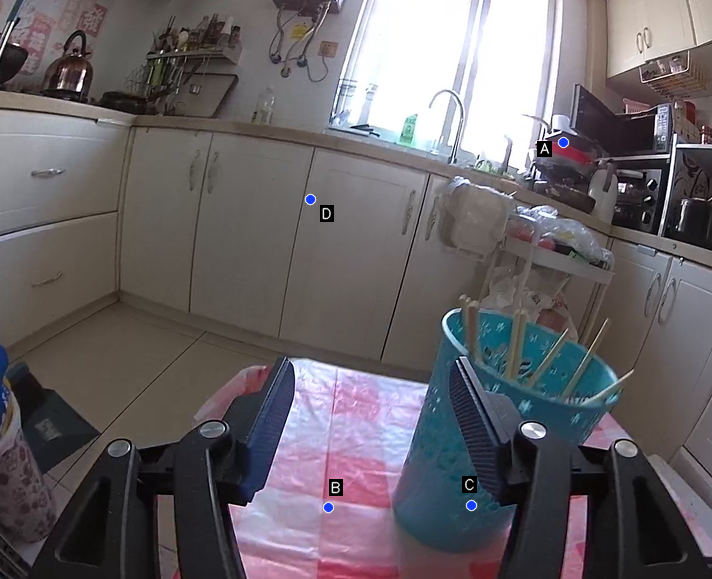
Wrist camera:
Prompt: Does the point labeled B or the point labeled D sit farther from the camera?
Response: The point labeled D.

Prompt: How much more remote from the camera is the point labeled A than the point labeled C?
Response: 39.2 in.

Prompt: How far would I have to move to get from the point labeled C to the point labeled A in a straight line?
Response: 59.7 in.

